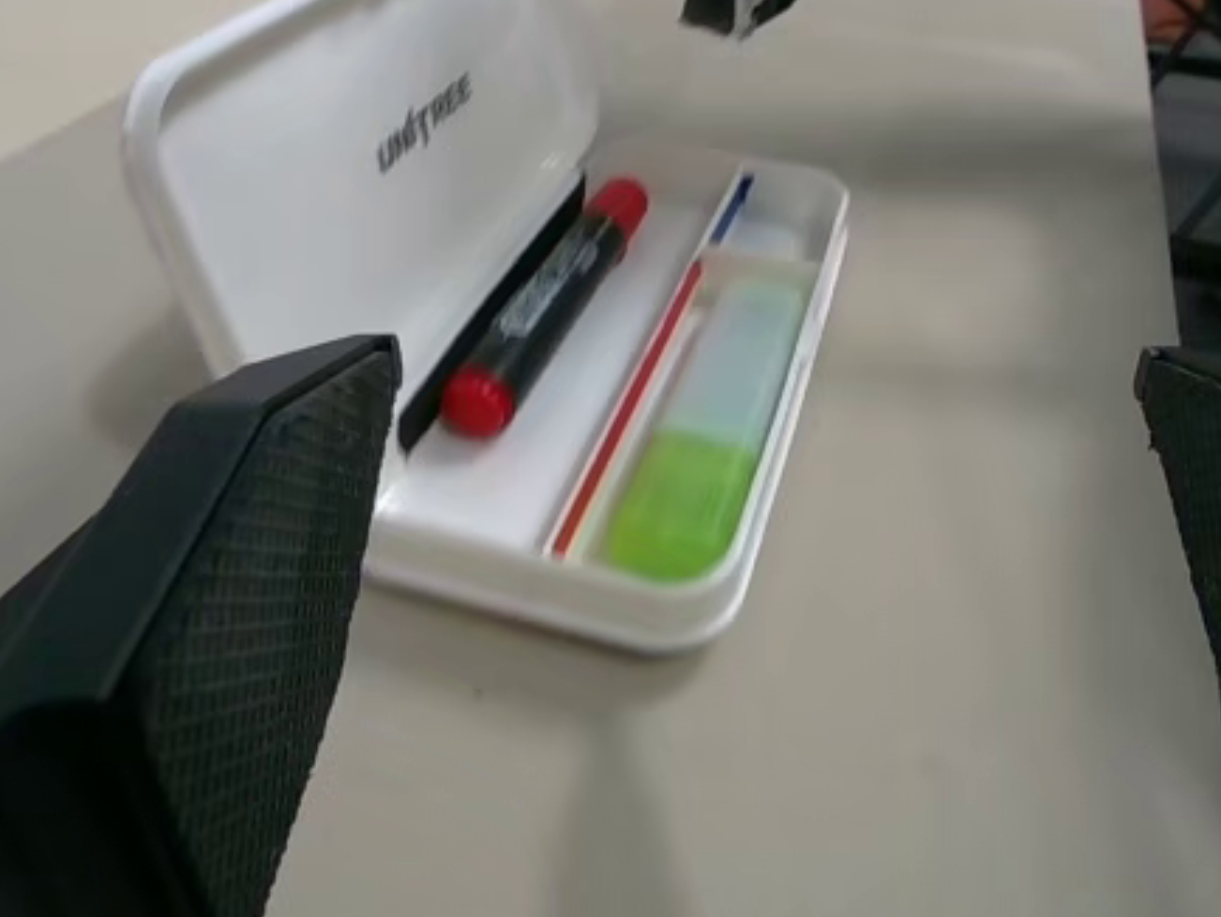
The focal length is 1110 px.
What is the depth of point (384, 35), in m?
0.240
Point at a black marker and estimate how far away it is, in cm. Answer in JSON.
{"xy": [482, 398], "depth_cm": 25.4}
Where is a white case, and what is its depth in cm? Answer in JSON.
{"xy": [344, 158], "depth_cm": 22.9}
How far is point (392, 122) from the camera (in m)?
0.245
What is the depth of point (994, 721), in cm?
21.7
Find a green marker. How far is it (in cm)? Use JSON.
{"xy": [676, 518], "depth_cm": 24.1}
